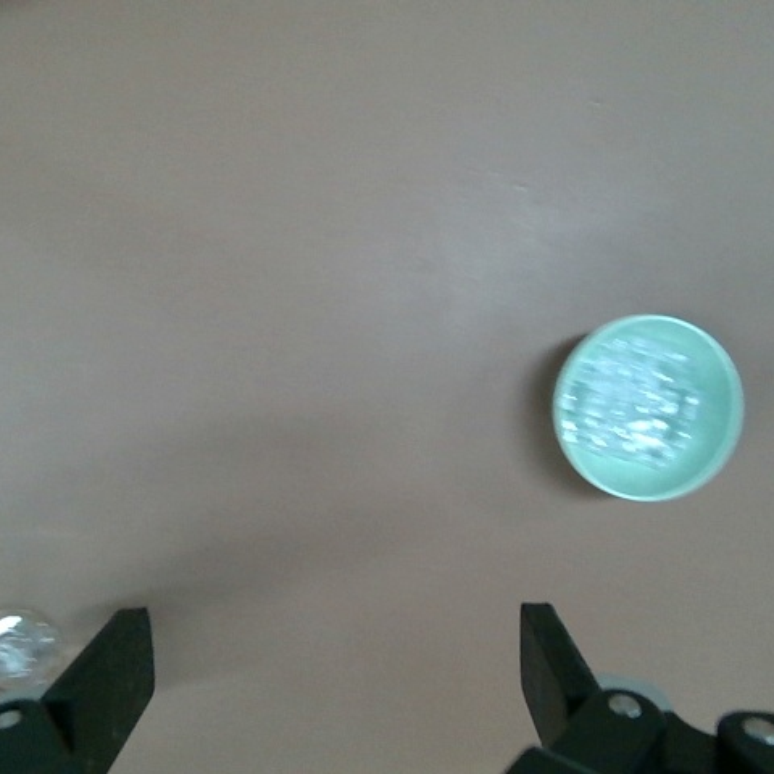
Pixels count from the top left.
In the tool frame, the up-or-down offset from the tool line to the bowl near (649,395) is 19 mm up.
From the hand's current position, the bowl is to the right.
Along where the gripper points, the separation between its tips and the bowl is 313 mm.
